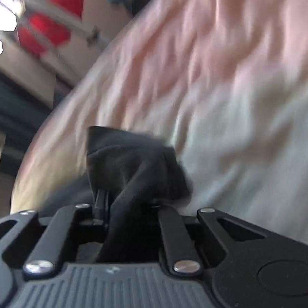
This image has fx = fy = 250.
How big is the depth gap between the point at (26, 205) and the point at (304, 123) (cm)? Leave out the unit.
25.4

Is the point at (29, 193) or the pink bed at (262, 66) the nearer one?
pink bed at (262, 66)

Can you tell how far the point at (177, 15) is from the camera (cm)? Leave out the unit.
32.7

